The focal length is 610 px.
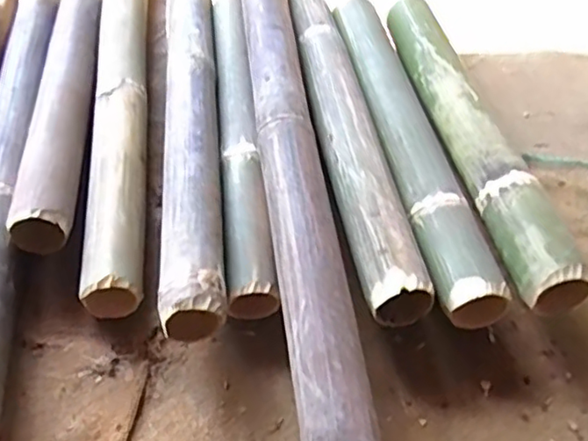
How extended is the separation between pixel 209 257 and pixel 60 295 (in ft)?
0.603

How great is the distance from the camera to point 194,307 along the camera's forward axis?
549mm

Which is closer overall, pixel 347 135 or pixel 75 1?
pixel 347 135

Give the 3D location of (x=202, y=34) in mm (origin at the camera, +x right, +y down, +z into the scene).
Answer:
(-126, -255, 834)

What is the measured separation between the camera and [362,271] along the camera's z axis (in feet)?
1.976

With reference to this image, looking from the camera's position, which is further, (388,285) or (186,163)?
(186,163)

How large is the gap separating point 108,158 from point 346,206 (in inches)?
10.81

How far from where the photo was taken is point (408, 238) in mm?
606

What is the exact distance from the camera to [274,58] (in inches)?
29.67

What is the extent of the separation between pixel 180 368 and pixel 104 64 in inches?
17.44

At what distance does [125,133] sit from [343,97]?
0.861 feet

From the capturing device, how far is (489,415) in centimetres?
58.9

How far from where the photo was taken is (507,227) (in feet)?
2.043

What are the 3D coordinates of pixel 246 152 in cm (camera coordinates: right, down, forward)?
(-5.6, -8.0, 71.8)

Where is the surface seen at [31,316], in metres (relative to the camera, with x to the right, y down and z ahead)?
(-0.277, 0.101, 0.641)

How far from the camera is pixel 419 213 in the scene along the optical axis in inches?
25.60

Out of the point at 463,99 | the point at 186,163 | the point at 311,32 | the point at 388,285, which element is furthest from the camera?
the point at 311,32

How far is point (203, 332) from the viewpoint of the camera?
0.572 meters

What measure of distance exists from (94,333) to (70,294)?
0.049 m

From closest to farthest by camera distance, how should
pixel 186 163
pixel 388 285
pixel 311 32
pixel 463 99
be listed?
pixel 388 285 < pixel 186 163 < pixel 463 99 < pixel 311 32

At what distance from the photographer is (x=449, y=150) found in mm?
721

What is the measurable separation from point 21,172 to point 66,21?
12.11 inches
